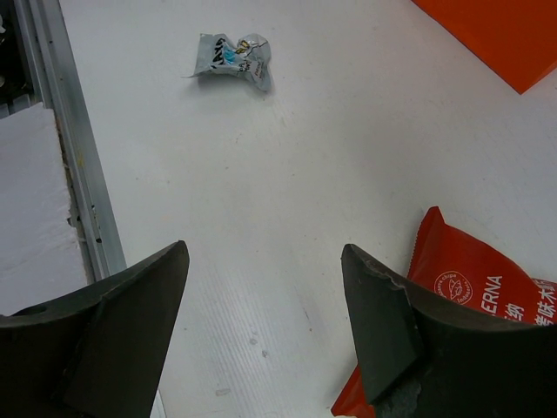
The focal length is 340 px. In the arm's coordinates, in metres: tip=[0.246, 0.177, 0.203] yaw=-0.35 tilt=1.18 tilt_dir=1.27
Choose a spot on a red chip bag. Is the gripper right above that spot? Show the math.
Red chip bag: at (457, 266)
Spot straight below the gripper: (291, 286)
Offset right in the image ≈ 0.129 m
Offset up in the image ≈ 0.010 m
Image right, in the arm's axes = (cos(yaw), sin(yaw)) = (cos(-0.35), sin(-0.35)) = (0.939, -0.343)
Image up, in the arm's axes = (-sin(yaw), cos(yaw)) = (0.343, 0.939)
Move = offset right × image right + offset up × image up = 0.129 × (0.939, -0.343) + 0.010 × (0.343, 0.939) = (0.125, -0.035) m
New position = tip + move = (0.246, 0.177) + (0.125, -0.035) = (0.371, 0.142) m
Distance to move = √(0.125² + (-0.035)²) = 0.130 m
Lined up (within 0.02 m)? 0.130 ≥ 0.02, so no
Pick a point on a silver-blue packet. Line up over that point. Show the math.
Silver-blue packet: at (246, 60)
Spot straight below the gripper: (291, 286)
Offset right in the image ≈ -0.047 m
Offset up in the image ≈ 0.238 m
Image right, in the arm's axes = (cos(yaw), sin(yaw)) = (cos(-0.35), sin(-0.35)) = (0.939, -0.343)
Image up, in the arm's axes = (-sin(yaw), cos(yaw)) = (0.343, 0.939)
Move = offset right × image right + offset up × image up = -0.047 × (0.939, -0.343) + 0.238 × (0.343, 0.939) = (0.038, 0.240) m
New position = tip + move = (0.246, 0.177) + (0.038, 0.240) = (0.284, 0.417) m
Distance to move = √(0.038² + 0.240²) = 0.243 m
Lined up to begin with (within 0.02 m)? 0.243 ≥ 0.02, so no
